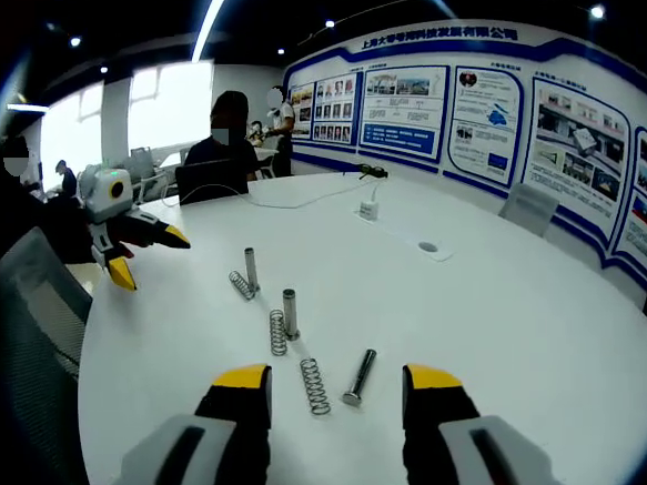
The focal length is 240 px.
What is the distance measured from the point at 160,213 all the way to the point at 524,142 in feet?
7.478

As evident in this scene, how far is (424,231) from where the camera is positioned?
0.504m

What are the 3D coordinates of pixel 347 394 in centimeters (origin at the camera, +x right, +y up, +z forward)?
(1.8, -12.0, 15.7)

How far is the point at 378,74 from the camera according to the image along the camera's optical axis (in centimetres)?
225.6

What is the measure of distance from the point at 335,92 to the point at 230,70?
236.8 cm

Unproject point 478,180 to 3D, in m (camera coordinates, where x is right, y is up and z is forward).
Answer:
(1.372, 0.583, 1.709)

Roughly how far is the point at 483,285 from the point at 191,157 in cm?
119.3

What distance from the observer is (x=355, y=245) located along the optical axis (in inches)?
16.41

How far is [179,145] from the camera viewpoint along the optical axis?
3504 mm

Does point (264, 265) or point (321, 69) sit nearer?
point (264, 265)

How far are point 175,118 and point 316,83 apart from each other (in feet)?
8.528

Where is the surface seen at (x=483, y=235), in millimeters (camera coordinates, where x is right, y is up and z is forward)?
(427, 24, 523)

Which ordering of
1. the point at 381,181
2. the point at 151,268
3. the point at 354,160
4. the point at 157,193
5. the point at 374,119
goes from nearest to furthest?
the point at 151,268, the point at 381,181, the point at 157,193, the point at 374,119, the point at 354,160

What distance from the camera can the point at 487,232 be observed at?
0.550 m

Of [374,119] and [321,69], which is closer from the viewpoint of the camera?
[374,119]

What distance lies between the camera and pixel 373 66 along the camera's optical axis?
2273 mm

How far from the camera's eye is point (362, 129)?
9.076 ft

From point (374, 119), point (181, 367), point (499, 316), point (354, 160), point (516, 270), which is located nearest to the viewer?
point (181, 367)

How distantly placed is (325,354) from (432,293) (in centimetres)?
18.2

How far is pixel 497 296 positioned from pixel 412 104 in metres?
2.444

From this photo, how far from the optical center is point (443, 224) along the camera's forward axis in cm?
55.9

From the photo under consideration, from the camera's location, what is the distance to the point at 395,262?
0.371m

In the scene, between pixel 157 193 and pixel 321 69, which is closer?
pixel 157 193
